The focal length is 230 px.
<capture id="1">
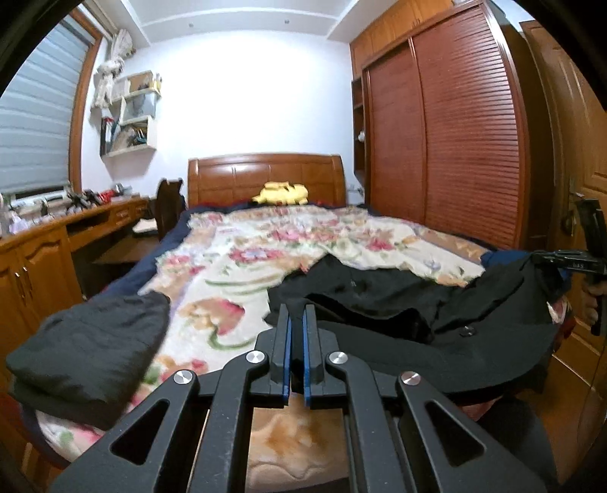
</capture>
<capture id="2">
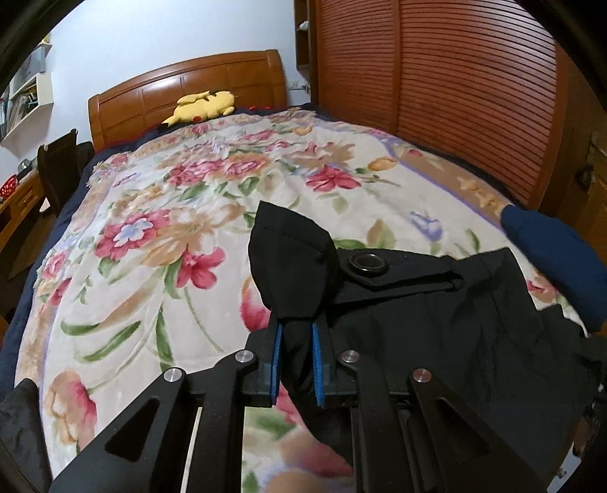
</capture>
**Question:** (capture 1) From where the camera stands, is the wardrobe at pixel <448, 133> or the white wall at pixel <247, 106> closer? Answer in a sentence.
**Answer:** Of the wardrobe at pixel <448, 133> and the white wall at pixel <247, 106>, the lower depth value goes to the wardrobe.

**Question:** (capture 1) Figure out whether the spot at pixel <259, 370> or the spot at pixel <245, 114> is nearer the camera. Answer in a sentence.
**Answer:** Comparing the spot at pixel <245, 114> with the spot at pixel <259, 370>, the nearer to the camera is the spot at pixel <259, 370>.

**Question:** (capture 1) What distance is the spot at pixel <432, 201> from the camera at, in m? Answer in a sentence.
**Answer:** The camera sees the spot at pixel <432, 201> at a depth of 1.18 m.

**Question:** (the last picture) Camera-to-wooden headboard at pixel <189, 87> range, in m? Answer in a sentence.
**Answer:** The estimated depth of the wooden headboard at pixel <189, 87> from the camera is 1.13 m.

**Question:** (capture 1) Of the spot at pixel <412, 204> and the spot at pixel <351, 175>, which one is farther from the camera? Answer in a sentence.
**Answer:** Ranking the spot at pixel <351, 175> and the spot at pixel <412, 204> by depth, the farther comes out as the spot at pixel <351, 175>.

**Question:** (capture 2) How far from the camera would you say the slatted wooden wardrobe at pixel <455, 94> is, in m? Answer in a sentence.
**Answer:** The z-distance from the camera to the slatted wooden wardrobe at pixel <455, 94> is 0.51 m.

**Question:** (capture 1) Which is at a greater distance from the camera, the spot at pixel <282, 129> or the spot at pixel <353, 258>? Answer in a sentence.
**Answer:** Measured from the camera, the farther of the spot at pixel <282, 129> and the spot at pixel <353, 258> is the spot at pixel <282, 129>.

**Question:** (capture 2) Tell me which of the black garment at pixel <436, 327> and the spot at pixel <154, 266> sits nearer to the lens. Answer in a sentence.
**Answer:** Between the spot at pixel <154, 266> and the black garment at pixel <436, 327>, the nearer to the camera turns out to be the black garment at pixel <436, 327>.

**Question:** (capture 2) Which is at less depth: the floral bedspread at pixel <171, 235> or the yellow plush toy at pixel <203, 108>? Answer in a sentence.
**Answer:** For the floral bedspread at pixel <171, 235> versus the yellow plush toy at pixel <203, 108>, closer to the camera is the floral bedspread.

